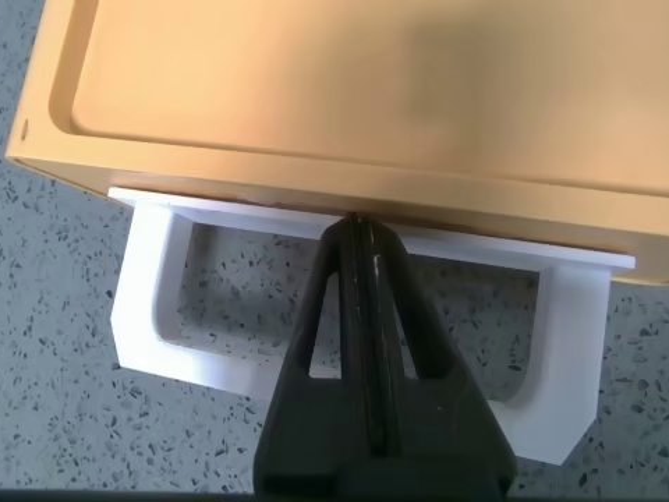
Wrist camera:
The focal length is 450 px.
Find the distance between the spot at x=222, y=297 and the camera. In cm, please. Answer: 18.5 centimeters.
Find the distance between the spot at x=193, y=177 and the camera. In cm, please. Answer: 11.0 centimeters.
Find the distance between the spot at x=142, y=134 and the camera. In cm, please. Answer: 11.7 centimeters.
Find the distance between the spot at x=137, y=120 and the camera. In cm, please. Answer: 11.7 centimeters.
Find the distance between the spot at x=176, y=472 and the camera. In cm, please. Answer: 17.7 centimeters.
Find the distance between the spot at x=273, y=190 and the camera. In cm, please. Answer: 10.9 centimeters.
